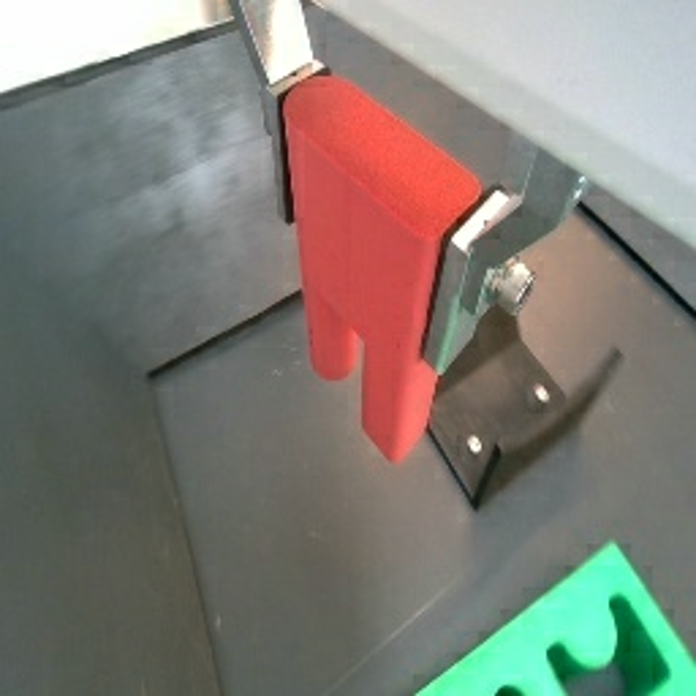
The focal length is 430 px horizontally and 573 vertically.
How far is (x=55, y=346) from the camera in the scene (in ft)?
1.09

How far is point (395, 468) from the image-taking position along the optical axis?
354mm

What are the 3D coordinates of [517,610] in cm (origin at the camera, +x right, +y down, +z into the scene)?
(12.7, 13.9, 30.1)

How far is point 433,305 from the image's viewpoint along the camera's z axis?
123mm

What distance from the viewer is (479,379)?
385mm

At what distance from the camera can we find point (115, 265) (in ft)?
1.24

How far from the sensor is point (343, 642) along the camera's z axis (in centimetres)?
29.4

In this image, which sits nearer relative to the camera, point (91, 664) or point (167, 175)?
point (91, 664)

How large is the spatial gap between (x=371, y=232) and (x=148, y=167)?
33.5 cm

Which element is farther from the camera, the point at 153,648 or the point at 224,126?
the point at 224,126

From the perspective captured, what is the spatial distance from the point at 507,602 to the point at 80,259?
40.4 centimetres

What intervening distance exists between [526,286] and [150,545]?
28.7cm

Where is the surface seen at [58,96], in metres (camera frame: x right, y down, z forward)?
(-0.240, -0.163, 0.360)

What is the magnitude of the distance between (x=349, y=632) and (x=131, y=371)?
25.0 cm

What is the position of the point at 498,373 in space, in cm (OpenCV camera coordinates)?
(14.4, 1.6, 38.7)

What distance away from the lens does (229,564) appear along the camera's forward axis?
32.0 cm

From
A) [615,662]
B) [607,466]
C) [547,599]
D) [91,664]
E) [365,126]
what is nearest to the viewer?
[365,126]

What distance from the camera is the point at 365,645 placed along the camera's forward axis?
29.3cm

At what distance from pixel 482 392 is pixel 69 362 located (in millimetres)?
345

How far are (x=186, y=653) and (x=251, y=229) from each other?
0.28 meters

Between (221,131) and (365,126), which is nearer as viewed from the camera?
(365,126)

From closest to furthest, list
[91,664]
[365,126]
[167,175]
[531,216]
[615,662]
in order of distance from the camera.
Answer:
1. [531,216]
2. [365,126]
3. [91,664]
4. [615,662]
5. [167,175]

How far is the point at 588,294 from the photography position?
43.8cm
